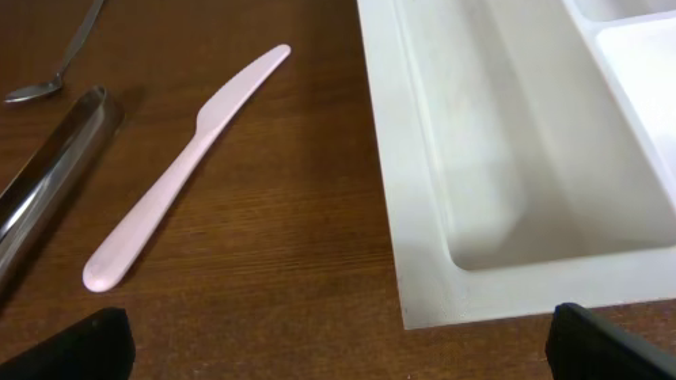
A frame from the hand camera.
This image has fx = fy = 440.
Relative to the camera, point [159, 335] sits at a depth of 20.2 cm.
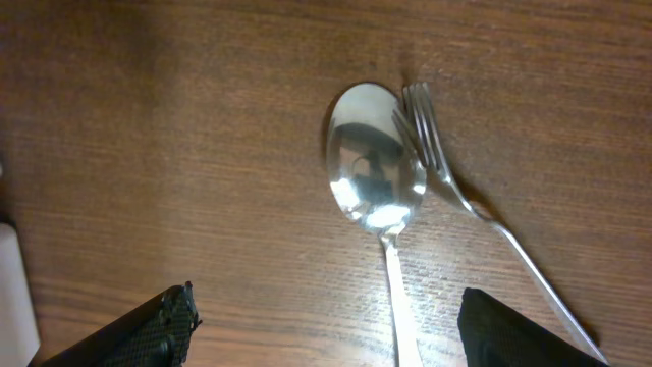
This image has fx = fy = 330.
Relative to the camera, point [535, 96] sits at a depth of 14.2 cm.
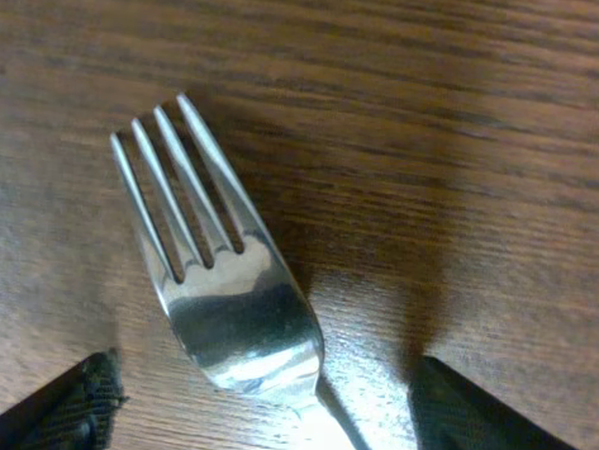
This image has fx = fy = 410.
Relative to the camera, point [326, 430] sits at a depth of 10.6 cm.
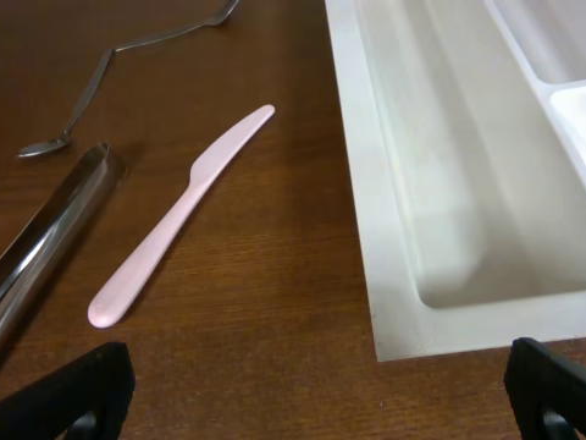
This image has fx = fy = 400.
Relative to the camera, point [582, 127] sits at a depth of 18.8 cm.
